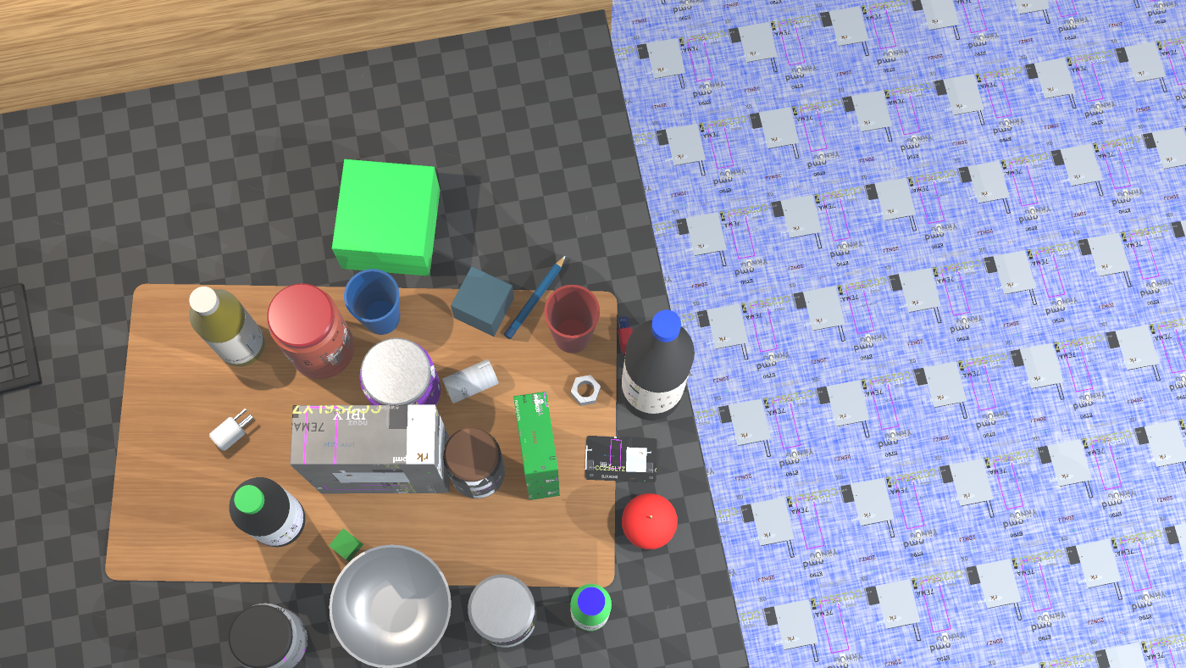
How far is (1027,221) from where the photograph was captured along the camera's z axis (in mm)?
2543

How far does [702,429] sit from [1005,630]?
23.30 inches

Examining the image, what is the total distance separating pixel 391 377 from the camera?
5.448 ft

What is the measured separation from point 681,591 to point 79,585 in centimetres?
71.1

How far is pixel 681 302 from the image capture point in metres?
2.496

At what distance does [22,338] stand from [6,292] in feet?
0.208

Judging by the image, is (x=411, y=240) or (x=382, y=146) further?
(x=382, y=146)

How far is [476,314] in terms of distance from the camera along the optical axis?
1.731 metres

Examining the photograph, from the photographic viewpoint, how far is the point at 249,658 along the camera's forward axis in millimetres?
1587

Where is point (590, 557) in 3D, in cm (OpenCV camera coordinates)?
(-0.4, 26.6, 171.2)

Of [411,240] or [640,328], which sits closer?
[640,328]

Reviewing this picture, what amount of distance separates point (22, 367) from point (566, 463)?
0.671 metres

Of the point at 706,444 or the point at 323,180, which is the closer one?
the point at 323,180

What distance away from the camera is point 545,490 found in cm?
167.5

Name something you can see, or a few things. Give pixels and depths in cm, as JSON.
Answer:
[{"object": "bottle", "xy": [656, 366], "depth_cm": 155.4}, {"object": "box", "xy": [537, 445], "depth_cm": 156.1}]

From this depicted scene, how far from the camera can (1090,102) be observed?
2.605m

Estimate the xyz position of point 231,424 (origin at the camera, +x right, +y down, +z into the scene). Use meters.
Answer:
(-0.431, 0.108, 1.718)

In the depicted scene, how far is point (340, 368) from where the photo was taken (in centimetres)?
174.9
